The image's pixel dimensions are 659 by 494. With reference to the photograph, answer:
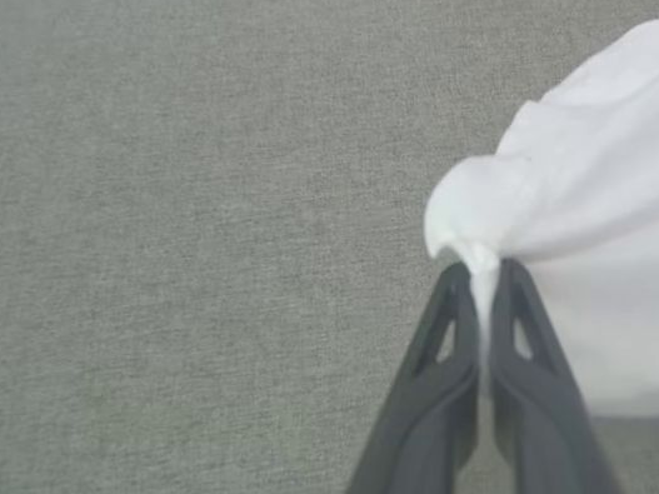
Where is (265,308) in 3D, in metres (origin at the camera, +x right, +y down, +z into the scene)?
(-0.020, 0.020, 0.219)

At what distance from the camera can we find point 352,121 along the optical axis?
0.255 metres

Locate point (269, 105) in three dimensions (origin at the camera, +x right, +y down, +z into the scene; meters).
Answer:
(-0.024, -0.059, 0.271)

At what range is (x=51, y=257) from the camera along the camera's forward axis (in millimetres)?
253

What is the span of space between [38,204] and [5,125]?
0.178 ft

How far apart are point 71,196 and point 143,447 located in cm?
10.9

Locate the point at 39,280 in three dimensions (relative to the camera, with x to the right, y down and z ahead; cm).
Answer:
(-9.9, 1.2, 24.8)

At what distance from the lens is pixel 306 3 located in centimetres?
31.1

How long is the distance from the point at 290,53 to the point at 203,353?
14.4 centimetres

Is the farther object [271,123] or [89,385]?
[271,123]

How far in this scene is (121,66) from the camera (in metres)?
0.308

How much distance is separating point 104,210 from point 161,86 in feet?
0.219

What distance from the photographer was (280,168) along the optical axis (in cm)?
25.0

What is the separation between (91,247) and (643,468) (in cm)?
20.4

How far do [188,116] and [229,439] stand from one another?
0.459ft

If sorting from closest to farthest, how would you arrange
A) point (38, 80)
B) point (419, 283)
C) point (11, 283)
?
1. point (419, 283)
2. point (11, 283)
3. point (38, 80)

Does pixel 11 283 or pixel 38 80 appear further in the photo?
pixel 38 80

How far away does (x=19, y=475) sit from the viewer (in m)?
0.212

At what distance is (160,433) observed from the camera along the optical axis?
206mm

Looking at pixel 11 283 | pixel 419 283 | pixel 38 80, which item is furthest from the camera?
pixel 38 80

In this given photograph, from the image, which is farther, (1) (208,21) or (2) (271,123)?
(1) (208,21)

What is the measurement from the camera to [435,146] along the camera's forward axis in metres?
0.238

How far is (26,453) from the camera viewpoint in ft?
0.704
